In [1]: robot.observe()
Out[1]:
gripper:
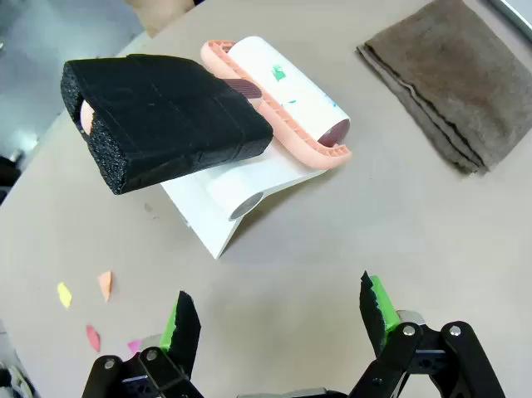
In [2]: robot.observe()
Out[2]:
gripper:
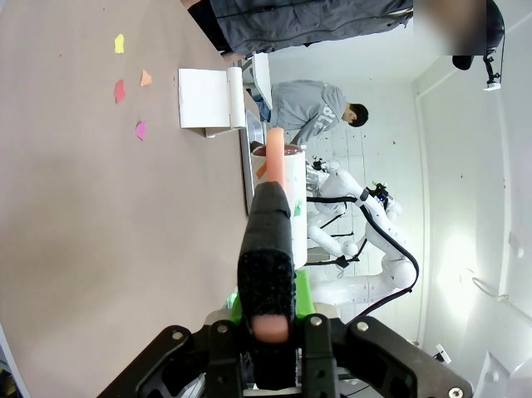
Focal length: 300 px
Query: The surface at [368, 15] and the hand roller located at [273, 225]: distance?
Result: 83.6 cm
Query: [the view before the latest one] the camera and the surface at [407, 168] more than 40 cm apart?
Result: no
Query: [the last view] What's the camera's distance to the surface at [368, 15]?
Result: 67.2 cm
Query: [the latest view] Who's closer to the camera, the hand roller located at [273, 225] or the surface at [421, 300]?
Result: the hand roller located at [273, 225]
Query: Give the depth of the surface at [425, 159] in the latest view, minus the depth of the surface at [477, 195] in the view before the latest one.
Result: 334.9 cm
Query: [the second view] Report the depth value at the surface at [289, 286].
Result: 9.6 cm
